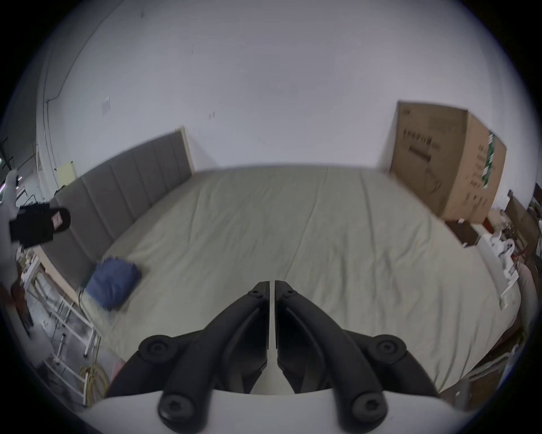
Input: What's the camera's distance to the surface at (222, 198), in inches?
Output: Around 28.2 inches
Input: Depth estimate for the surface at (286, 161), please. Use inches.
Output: Around 41.8 inches
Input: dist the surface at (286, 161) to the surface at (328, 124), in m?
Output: Around 0.379 meters
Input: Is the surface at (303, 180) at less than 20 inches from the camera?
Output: No
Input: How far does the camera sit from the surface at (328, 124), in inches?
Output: Around 33.8 inches
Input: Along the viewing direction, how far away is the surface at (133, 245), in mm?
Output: Around 490 millimeters
